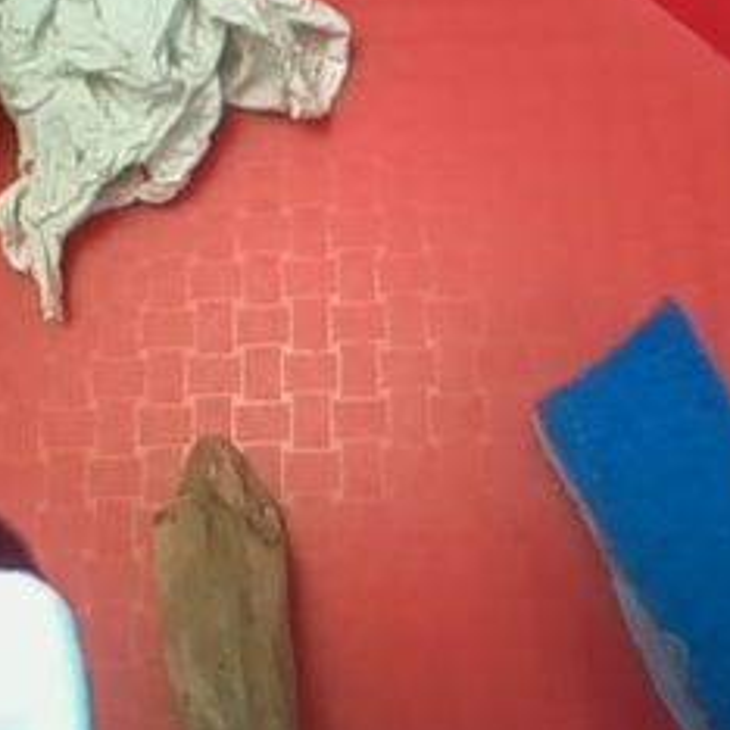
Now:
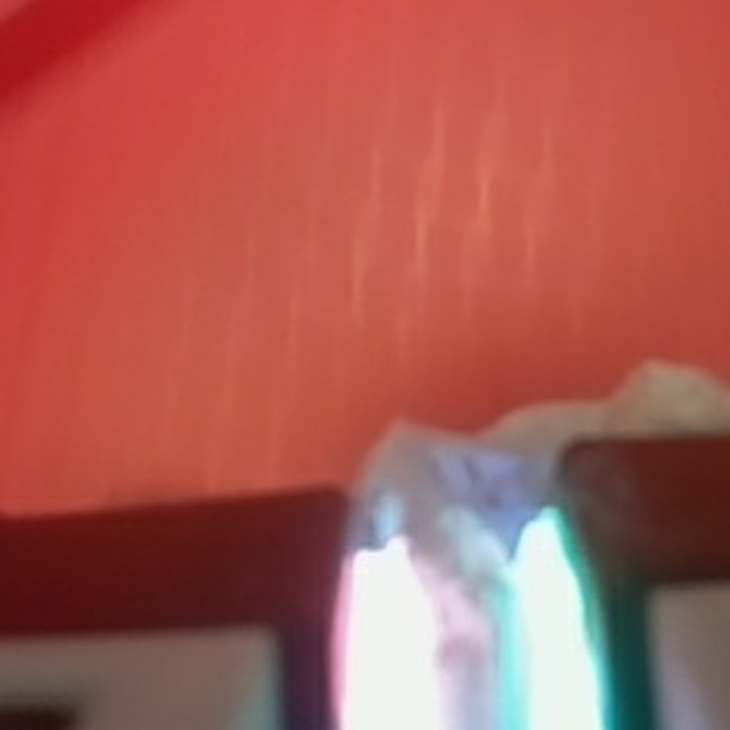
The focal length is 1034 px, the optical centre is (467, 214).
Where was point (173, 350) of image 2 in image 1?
out of view
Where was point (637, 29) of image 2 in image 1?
out of view
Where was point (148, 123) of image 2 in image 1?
out of view
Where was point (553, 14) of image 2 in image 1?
out of view
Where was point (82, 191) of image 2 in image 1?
out of view
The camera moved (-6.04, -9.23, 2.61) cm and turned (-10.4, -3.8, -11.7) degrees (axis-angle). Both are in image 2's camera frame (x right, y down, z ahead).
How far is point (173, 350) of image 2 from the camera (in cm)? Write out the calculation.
Same point in image 1: out of view, so can't triangulate
Estimated depth ≈ 16.5 cm
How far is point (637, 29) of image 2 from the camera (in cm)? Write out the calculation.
Same point in image 1: out of view, so can't triangulate
Estimated depth ≈ 16.8 cm
